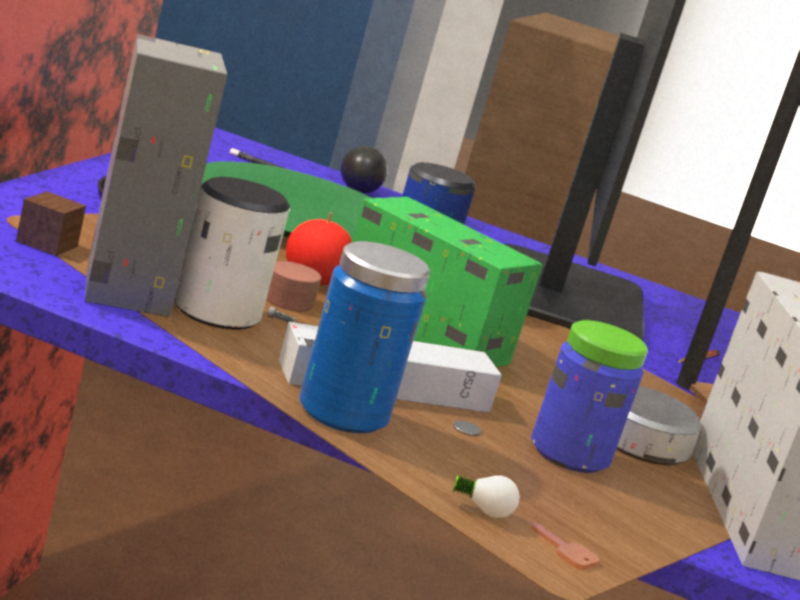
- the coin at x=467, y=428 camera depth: 42.7 in
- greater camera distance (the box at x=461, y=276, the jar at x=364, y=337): the box
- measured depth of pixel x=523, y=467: 41.3 in
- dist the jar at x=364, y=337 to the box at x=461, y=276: 8.9 in
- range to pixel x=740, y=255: 50.3 in
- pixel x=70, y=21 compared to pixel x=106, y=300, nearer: pixel x=106, y=300
